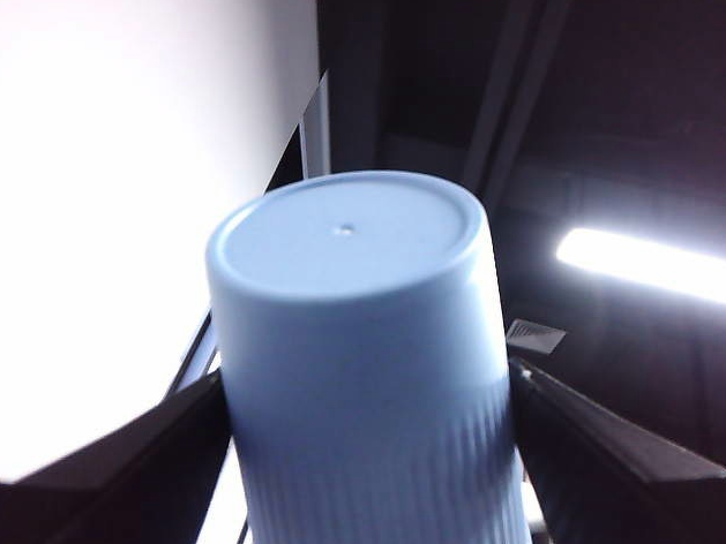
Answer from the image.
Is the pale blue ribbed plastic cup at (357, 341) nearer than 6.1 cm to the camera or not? Nope
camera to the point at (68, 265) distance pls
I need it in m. 0.962 m
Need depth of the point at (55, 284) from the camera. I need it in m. 0.940 m
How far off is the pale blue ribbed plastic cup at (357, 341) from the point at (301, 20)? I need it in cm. 196.4 cm
